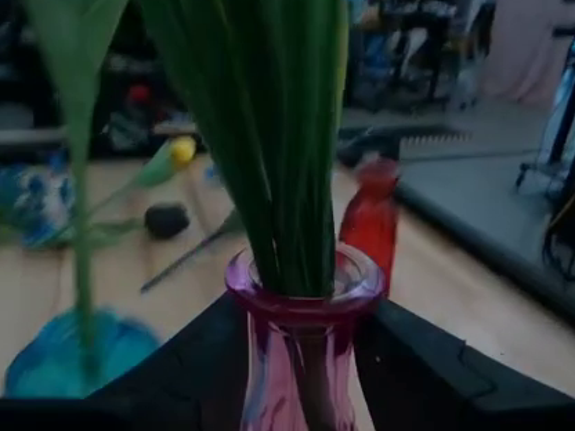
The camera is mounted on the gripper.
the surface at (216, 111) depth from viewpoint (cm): 8.3
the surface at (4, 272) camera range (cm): 37.5
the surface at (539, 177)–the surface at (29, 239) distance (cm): 313.5
